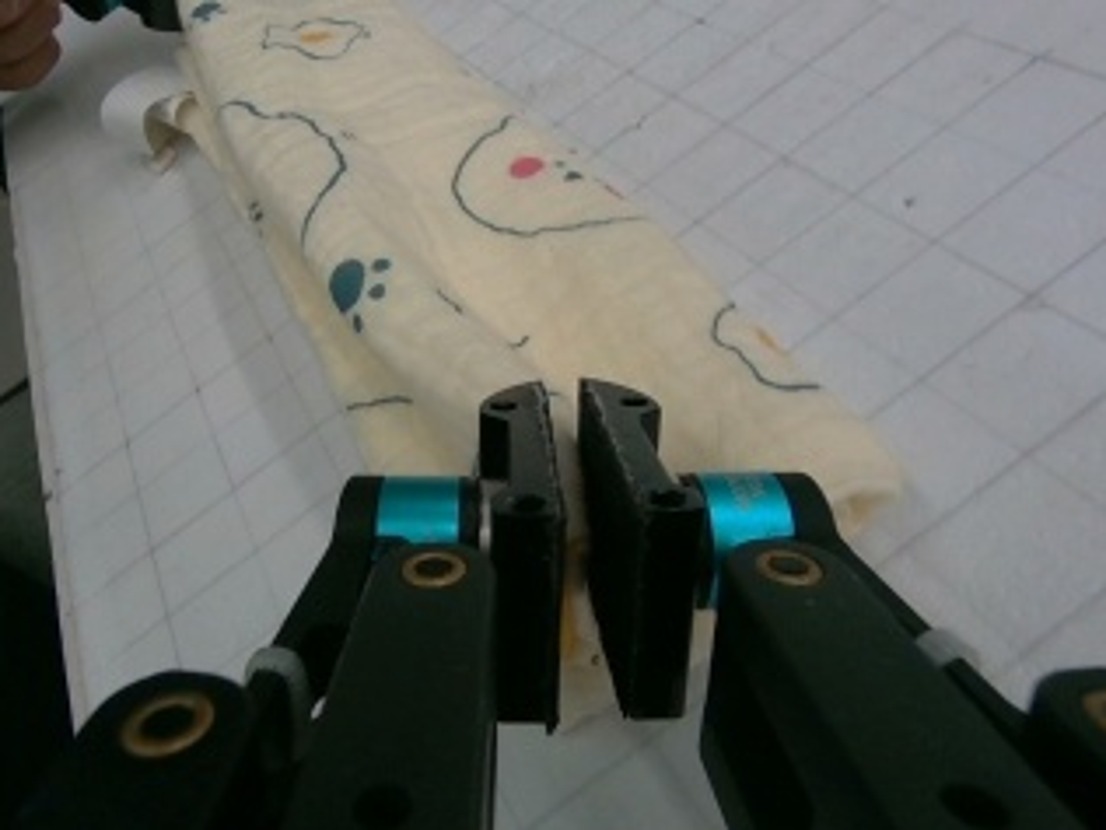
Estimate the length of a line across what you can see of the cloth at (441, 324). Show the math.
True span ≈ 7.5 cm
Opposite edges: (345, 398), (615, 192)
Apparent span = √((615 − 345)² + (398 − 192)²) = 340 px
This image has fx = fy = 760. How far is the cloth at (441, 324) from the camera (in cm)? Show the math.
Depth = focal length × true span ÷ apparent span = 760 × 7.5 ÷ 340 = 16.8 cm
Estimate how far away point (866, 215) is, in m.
0.15
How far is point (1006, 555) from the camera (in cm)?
10.7
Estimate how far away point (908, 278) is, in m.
0.14
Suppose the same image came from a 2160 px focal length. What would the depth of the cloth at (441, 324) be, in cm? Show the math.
Depth = focal length × true span ÷ apparent span = 2160 × 7.5 ÷ 340 = 47.6 cm
